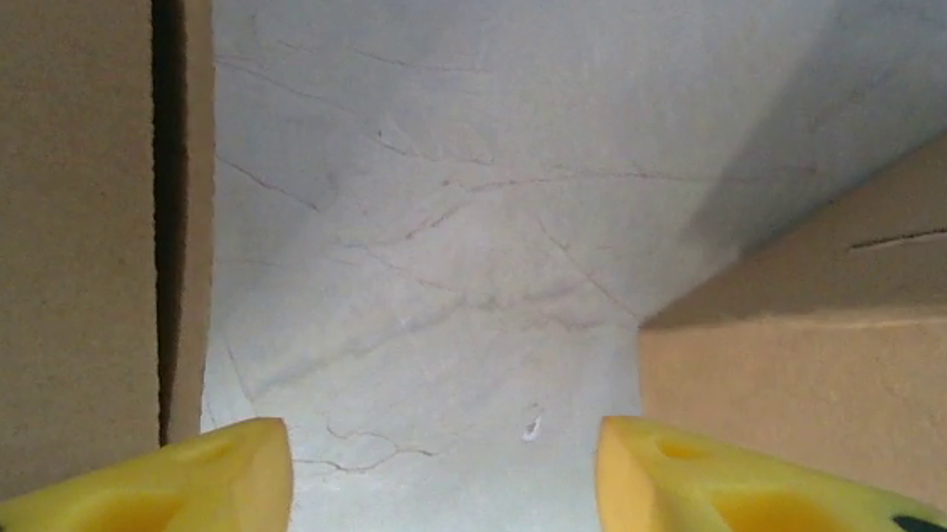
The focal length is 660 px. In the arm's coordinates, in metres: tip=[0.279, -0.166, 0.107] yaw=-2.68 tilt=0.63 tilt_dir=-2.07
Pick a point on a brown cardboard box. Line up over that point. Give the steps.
Brown cardboard box: at (831, 352)
Going straight down, the gripper lands at: (263, 310)
Gap right in the image ≈ 0.114 m
Gap up in the image ≈ -0.009 m
Image right, in the arm's axes = (cos(yaw), sin(yaw)) = (cos(-2.68), sin(-2.68)) = (-0.895, -0.445)
Image up, in the arm's axes = (-sin(yaw), cos(yaw)) = (0.445, -0.895)
Move = gap right × image right + gap up × image up = 0.114 × (-0.895, -0.445) + (-0.009) × (0.445, -0.895) = (-0.106, -0.043) m
New position = tip + move = (0.279, -0.166) + (-0.106, -0.043) = (0.173, -0.209) m
Distance to move = √((-0.106)² + (-0.043)²) = 0.114 m
Already lined up (within 0.02 m)? 0.114 ≥ 0.02, so no
